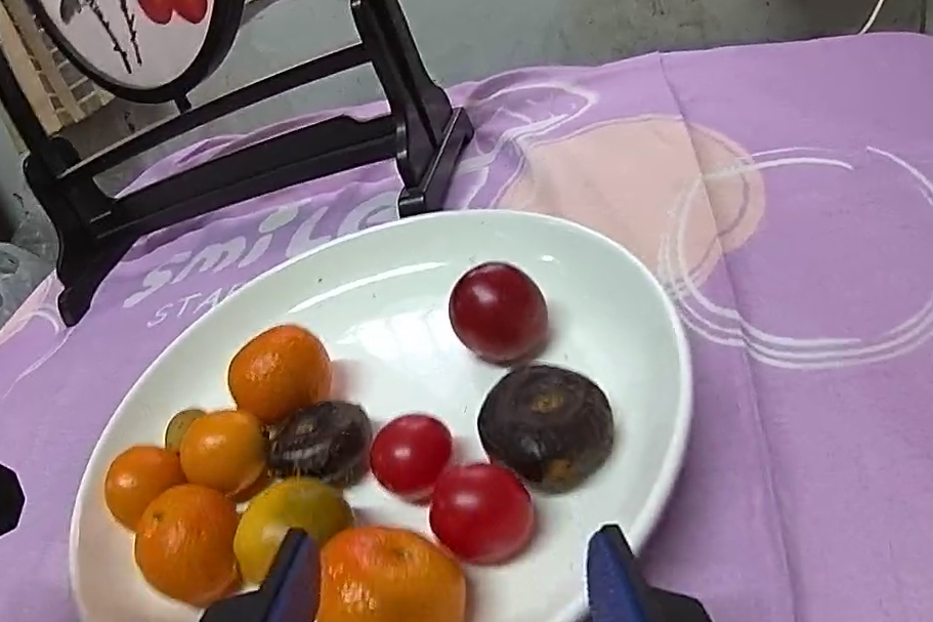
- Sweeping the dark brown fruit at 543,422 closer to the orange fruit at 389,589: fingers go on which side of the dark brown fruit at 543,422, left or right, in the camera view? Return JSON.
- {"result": "right"}
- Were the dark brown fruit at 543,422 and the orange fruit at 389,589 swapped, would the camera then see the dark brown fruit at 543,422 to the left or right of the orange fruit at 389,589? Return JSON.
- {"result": "left"}
